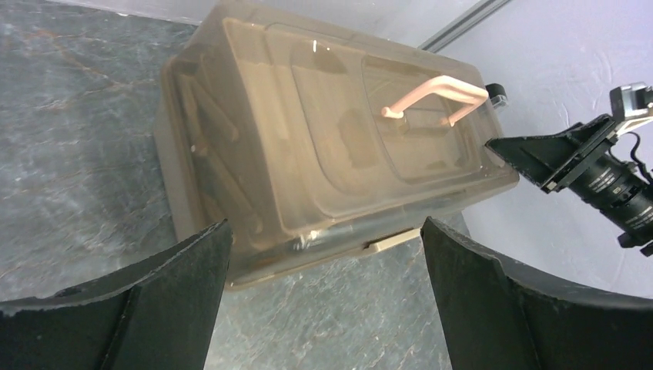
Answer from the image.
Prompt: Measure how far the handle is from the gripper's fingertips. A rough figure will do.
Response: Around 20 cm to the handle.

